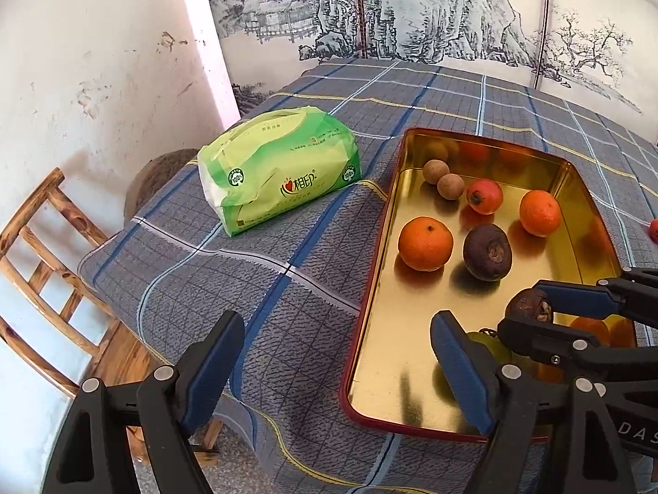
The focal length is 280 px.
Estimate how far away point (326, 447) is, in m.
0.127
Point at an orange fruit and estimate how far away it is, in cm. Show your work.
Position in the image: (425, 240)
Edges: (419, 270), (432, 218)
Apparent span = √((432 − 419)² + (270 − 218)²) = 54 px
True span ≈ 3.7 cm
Distance from the camera = focal length × true span ÷ apparent span = 280 × 3.7 ÷ 54 = 19.2 cm
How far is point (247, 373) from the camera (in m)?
0.144
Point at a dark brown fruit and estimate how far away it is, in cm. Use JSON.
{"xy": [486, 250], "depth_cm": 17.2}
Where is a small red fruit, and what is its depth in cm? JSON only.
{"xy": [484, 197], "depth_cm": 20.9}
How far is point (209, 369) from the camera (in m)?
0.077
